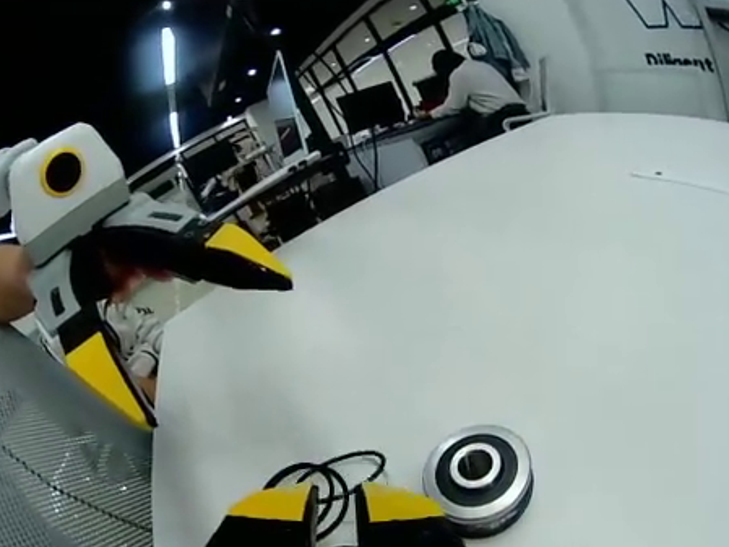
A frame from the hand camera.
**Question:** What depth does the camera see pixel [418, 460] at, in cm? Roughly is fine. Digits only.
**Answer:** 14

**Question:** What depth does the camera see pixel [448, 351] at, in cm? Roughly is fine. Digits only.
**Answer:** 20

**Question:** What depth does the camera see pixel [434, 208] at, in cm? Roughly is fine. Digits only.
**Answer:** 45

**Question:** What depth does the camera see pixel [507, 322] at, in cm? Roughly is fine. Digits only.
**Answer:** 20

**Question:** What depth does the camera see pixel [192, 166] at, in cm? Roughly is fine. Digits only.
**Answer:** 322

**Question:** What depth does the camera see pixel [393, 143] at, in cm? Roughly is fine. Digits only.
**Answer:** 212

